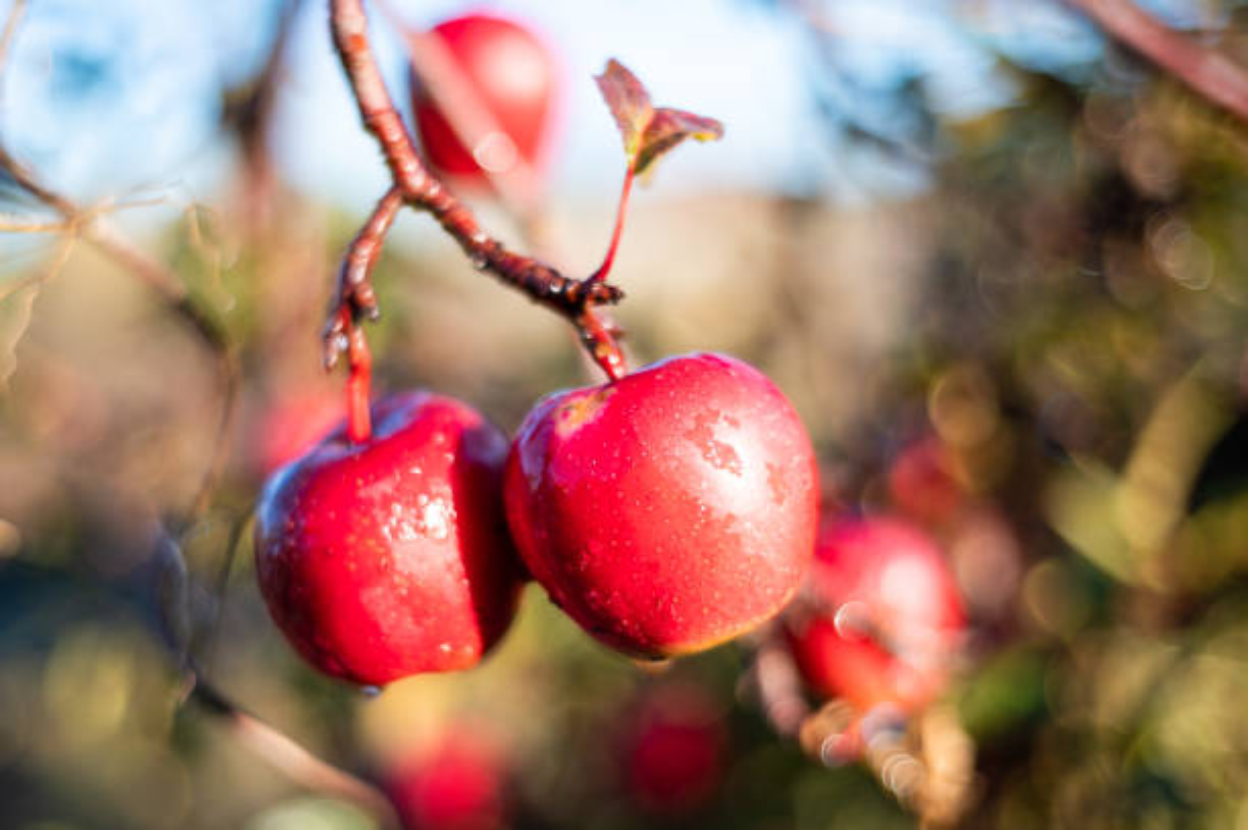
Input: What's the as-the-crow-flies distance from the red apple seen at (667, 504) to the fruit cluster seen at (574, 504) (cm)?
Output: They're about 1.8 cm apart.
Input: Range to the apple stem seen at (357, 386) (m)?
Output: Estimated at 0.332 m.
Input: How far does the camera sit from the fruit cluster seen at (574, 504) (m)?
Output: 0.303 m.
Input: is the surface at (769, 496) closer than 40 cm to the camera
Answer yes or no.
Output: yes
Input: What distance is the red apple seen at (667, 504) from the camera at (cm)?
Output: 30.1 cm or so.
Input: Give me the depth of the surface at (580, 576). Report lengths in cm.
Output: Looks like 30.7 cm.
